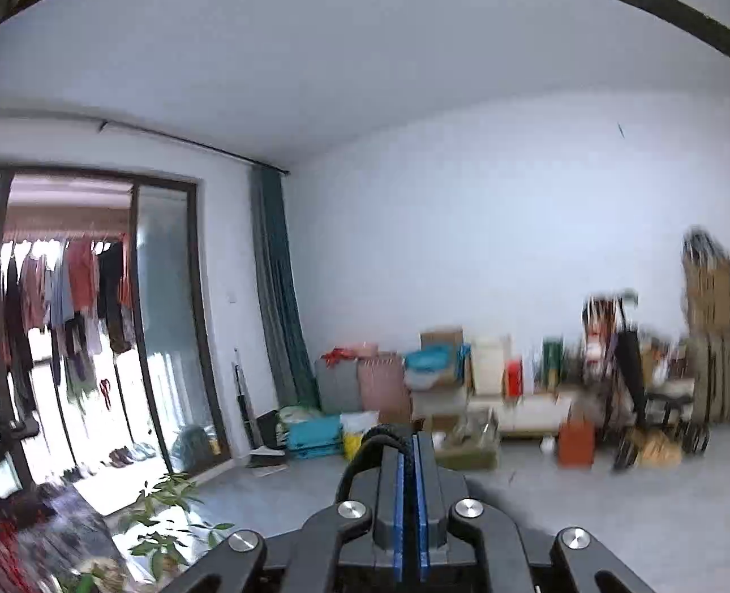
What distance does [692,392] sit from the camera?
144.7 centimetres

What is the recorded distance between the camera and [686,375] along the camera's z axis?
1.599 meters

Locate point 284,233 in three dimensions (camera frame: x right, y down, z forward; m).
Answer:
(-0.805, -0.645, 3.450)

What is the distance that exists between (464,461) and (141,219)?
9.990 ft

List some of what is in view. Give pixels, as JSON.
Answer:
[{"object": "soft black knit garment", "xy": [368, 454]}]

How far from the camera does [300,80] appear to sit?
2.219 meters

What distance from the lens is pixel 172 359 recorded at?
253.2cm

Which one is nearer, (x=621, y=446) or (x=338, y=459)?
(x=621, y=446)

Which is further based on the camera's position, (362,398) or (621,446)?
(362,398)

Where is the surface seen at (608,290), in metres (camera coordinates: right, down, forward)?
(1.748, -0.105, 2.119)

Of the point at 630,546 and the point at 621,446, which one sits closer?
the point at 630,546

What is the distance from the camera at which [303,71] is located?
212.2 centimetres

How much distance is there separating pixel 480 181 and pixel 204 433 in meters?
2.988

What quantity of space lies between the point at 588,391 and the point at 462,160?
6.523ft

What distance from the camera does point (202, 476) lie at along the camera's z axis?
2246 millimetres

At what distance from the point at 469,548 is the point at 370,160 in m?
3.258

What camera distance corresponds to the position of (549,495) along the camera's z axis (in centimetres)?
138.5

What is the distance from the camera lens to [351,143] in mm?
3146
